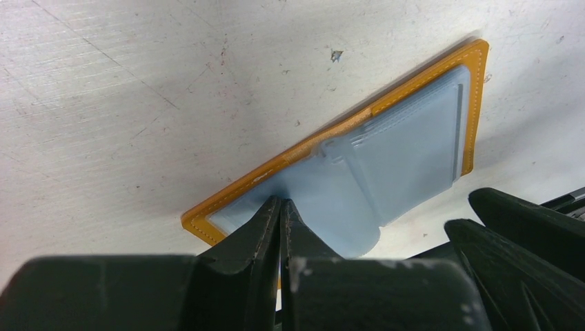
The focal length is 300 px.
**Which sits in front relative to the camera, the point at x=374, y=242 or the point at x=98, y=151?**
the point at x=98, y=151

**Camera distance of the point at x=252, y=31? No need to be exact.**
10 cm.

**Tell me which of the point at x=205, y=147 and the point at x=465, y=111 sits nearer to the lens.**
The point at x=205, y=147 is closer.

